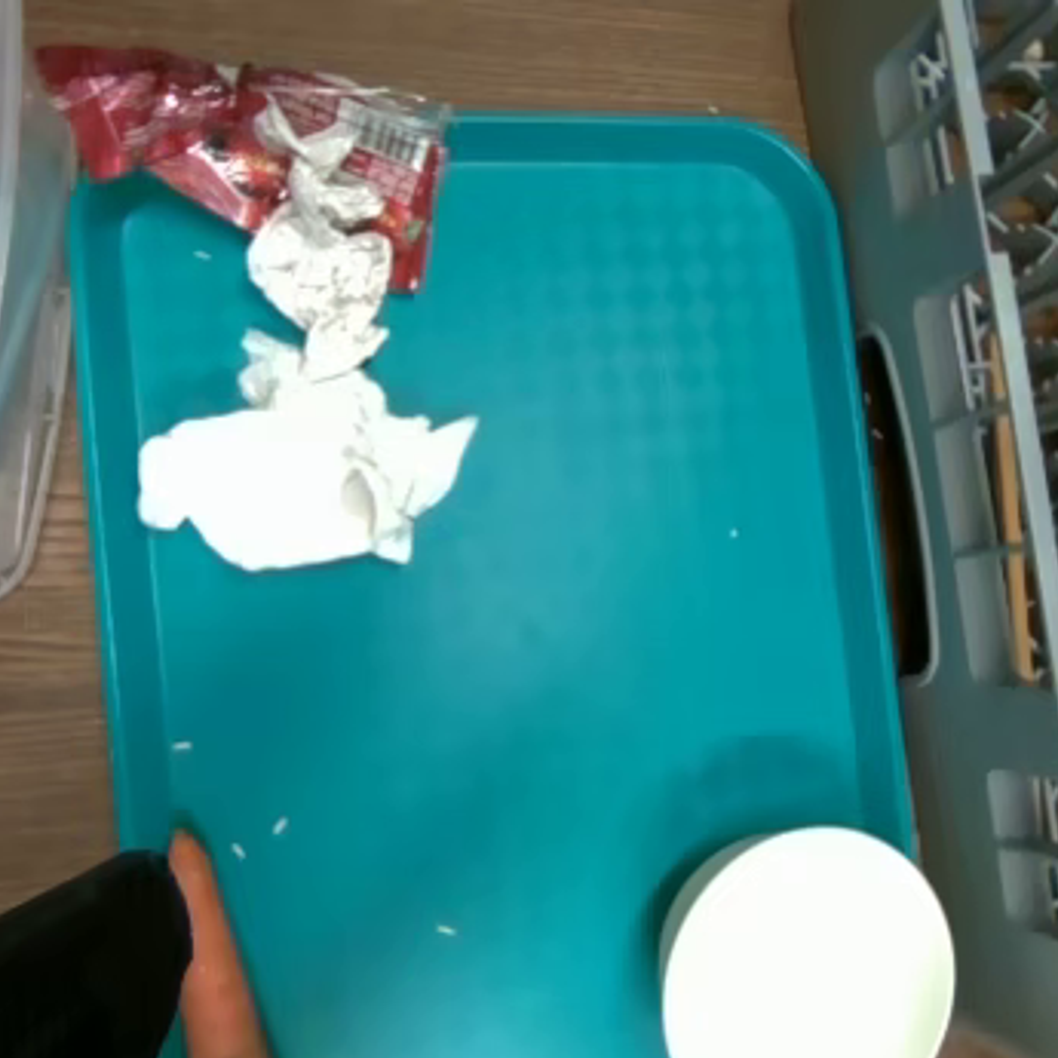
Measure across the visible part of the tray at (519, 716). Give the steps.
Actual span: about 30.1 cm
Edge pixels: (105, 660), (879, 568)
Span in the image = sqrt((879 - 105)^2 + (660 - 568)^2) = 779 px
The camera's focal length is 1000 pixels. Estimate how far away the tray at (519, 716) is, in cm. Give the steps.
Depth = focal length * actual span / span in the image = 1000 * 30.1 / 779 = 38.6 cm
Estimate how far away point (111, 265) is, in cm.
36.3
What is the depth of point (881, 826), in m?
0.43
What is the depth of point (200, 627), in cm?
36.5
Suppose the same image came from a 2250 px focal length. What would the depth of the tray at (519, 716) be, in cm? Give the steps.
Depth = focal length * actual span / span in the image = 2250 * 30.1 / 779 = 86.9 cm
